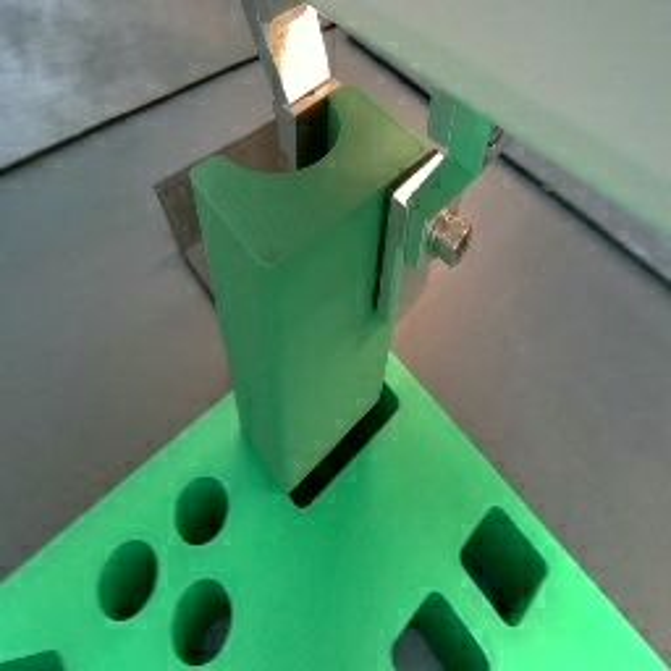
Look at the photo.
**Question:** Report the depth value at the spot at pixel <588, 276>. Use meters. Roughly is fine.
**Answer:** 0.31 m.

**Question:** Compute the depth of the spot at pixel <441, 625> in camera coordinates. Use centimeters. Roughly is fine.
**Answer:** 17 cm.

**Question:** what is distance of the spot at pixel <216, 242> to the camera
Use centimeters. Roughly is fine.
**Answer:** 12 cm.

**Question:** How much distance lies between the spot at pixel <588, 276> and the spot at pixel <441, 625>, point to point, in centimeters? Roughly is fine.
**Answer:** 24 cm.

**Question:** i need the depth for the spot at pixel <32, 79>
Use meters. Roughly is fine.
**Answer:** 0.35 m.

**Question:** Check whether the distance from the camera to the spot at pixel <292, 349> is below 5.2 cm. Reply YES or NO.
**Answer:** NO.

